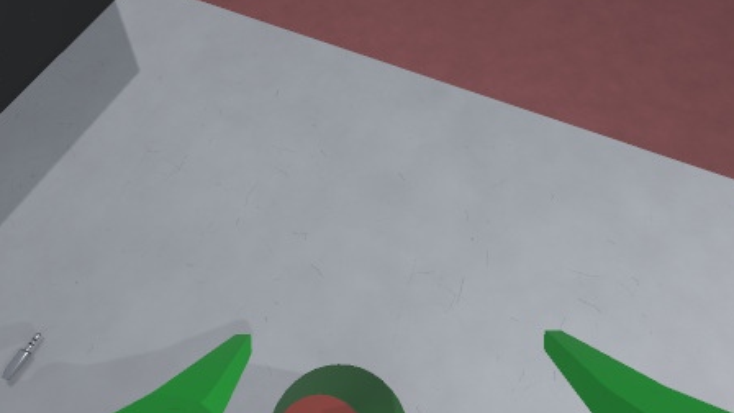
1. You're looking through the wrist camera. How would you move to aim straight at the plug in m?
Left: 0.263 m; down: 0.086 m
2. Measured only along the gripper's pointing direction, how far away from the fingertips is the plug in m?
0.148 m
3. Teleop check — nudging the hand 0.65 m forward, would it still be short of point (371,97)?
No
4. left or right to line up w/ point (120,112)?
Left
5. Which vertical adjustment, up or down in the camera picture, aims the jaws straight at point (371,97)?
Up
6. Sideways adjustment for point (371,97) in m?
Left: 0.007 m
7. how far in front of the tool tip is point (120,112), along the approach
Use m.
0.284 m
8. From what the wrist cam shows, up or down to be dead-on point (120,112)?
Up
